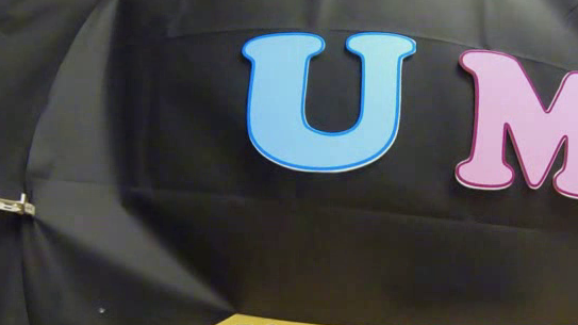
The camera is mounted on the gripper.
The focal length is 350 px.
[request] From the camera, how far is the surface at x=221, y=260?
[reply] 70 cm
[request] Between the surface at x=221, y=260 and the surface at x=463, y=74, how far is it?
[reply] 66 cm
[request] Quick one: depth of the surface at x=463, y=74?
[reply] 62 cm
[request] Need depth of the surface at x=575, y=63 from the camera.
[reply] 57 cm
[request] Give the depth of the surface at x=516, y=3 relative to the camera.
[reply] 62 cm
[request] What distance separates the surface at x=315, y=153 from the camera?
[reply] 65 cm
